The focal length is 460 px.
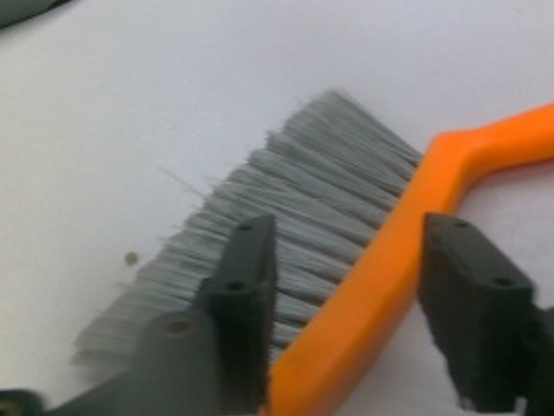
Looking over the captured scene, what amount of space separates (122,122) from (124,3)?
147 mm

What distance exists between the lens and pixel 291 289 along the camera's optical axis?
0.138 metres

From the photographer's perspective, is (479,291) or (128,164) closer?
(479,291)

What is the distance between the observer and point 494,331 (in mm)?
67

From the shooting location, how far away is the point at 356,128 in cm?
19.7

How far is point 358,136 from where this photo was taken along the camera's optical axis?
0.192m

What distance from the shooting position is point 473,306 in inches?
2.73

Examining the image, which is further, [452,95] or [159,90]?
[159,90]

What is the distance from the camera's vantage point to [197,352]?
6.2 cm

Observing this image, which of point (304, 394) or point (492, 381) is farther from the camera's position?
point (304, 394)

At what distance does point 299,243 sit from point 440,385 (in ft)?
0.213

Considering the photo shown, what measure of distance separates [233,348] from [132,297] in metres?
0.093

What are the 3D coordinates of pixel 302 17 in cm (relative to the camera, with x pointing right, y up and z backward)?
(1.6, 11.5, -27.8)

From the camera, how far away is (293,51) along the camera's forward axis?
25.2cm

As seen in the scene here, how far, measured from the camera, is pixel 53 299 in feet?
0.531

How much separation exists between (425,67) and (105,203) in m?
0.162

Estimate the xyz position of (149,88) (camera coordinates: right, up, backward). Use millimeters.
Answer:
(-66, 62, -246)

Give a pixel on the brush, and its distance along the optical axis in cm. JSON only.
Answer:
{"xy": [368, 276], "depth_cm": 12.0}
